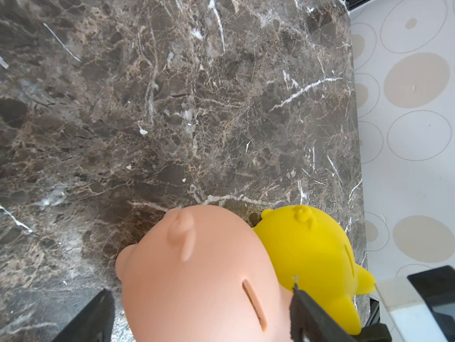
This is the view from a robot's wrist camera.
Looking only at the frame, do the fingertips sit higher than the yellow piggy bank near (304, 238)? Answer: No.
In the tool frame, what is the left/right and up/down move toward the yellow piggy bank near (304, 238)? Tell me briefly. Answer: Move the gripper 3.8 in right and 2.1 in down.
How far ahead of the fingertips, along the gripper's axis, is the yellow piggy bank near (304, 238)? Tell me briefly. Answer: Roughly 3.8 in ahead of the tips.
